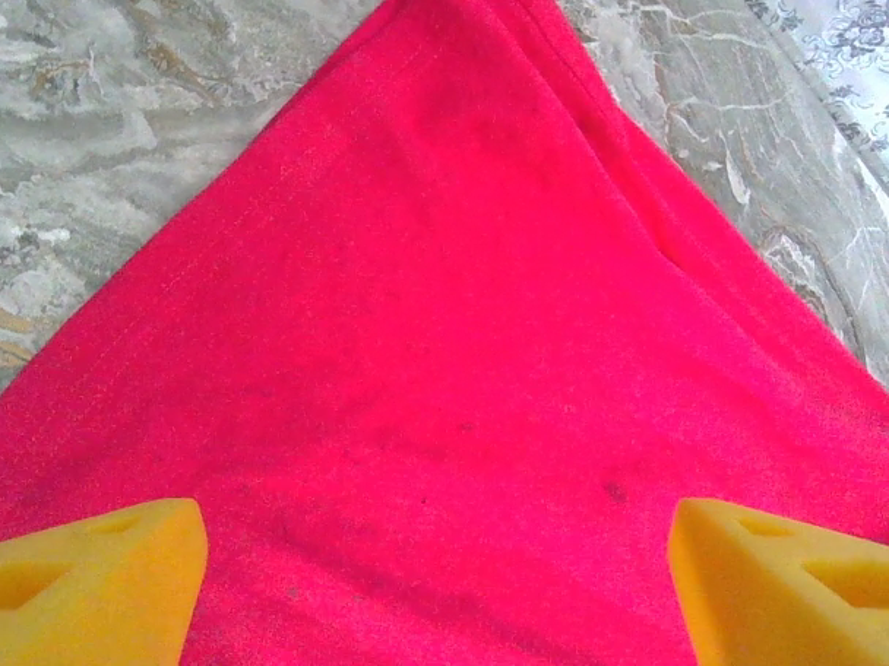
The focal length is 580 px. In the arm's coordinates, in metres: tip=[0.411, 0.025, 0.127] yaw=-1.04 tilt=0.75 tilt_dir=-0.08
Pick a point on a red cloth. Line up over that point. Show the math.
Red cloth: at (439, 352)
Where the gripper would land: (281, 467)
Gap right in the picture ≈ 0.057 m
Gap up in the picture ≈ 0.040 m
Picture right, in the arm's axes = (cos(yaw), sin(yaw)) = (cos(-1.04), sin(-1.04)) = (0.506, -0.862)
Picture up, in the arm's axes = (-sin(yaw), cos(yaw)) = (0.862, 0.506)
Move = gap right × picture right + gap up × picture up = 0.057 × (0.506, -0.862) + 0.040 × (0.862, 0.506) = (0.063, -0.029) m
Target = tip + move = (0.411, 0.025) + (0.063, -0.029) = (0.474, -0.004) m
Length of the move = √(0.063² + (-0.029)²) = 0.069 m
Lined up before moving (within 0.02 m)? 0.069 ≥ 0.02, so no
